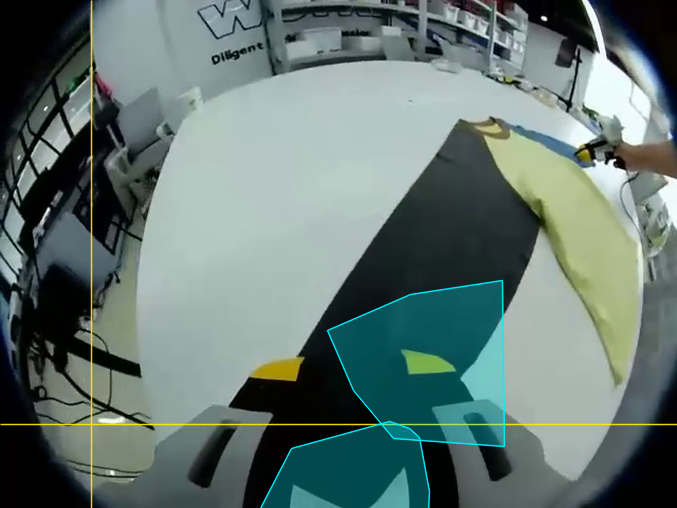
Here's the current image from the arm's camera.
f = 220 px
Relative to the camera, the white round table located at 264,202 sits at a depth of 209 mm.
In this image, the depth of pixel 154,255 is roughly 183 mm.
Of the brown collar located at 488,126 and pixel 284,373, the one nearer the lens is pixel 284,373.
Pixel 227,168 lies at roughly 253 mm from the camera.
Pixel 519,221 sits 177 mm from the camera.
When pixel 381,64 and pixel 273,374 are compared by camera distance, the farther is pixel 381,64.
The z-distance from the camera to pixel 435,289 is 148 mm.
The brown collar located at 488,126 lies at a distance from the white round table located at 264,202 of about 403 mm.
